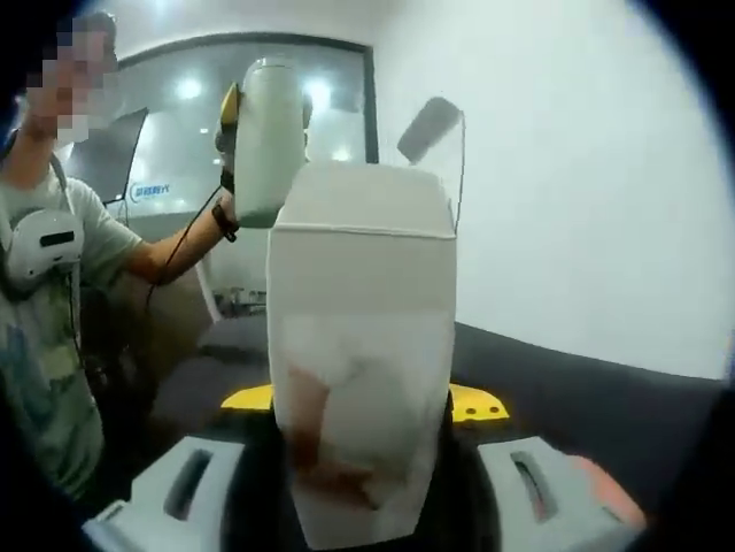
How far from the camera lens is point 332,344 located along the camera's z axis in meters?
0.073

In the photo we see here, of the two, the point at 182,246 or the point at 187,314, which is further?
the point at 187,314

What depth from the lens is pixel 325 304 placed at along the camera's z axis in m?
0.074

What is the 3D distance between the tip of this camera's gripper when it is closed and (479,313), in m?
0.554

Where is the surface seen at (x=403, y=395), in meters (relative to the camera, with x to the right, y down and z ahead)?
(0.013, 0.041, 0.075)

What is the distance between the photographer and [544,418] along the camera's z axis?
0.601 feet

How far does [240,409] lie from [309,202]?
82 mm

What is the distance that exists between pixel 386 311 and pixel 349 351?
17 mm

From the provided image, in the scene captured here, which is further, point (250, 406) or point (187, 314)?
point (187, 314)

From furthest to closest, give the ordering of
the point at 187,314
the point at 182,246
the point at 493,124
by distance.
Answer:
1. the point at 187,314
2. the point at 493,124
3. the point at 182,246

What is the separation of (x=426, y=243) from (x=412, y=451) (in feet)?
0.258

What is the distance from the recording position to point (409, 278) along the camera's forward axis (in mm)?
78

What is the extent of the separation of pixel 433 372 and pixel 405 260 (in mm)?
40

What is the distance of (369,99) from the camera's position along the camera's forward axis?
1073 mm

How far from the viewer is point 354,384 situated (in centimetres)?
7.3

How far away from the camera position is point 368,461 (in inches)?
2.79

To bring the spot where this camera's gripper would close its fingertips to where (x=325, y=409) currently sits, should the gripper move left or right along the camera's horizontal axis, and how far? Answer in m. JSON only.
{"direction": "left", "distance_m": 0.025}

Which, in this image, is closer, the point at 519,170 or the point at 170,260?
the point at 170,260

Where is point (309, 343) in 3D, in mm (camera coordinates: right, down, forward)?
(-18, 21, 73)

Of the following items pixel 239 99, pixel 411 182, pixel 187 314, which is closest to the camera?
pixel 411 182

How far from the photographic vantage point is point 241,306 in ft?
3.166

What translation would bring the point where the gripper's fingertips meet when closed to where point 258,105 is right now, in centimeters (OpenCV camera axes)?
(-9.9, -19.5, 2.1)

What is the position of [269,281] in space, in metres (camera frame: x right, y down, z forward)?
(-0.030, 0.002, 0.072)

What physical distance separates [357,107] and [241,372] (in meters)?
1.291

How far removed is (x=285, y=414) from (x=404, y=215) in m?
0.080

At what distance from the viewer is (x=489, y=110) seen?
477 millimetres

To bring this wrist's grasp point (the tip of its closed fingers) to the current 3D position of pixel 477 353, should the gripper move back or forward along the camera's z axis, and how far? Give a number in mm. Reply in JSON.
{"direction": "forward", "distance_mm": 291}
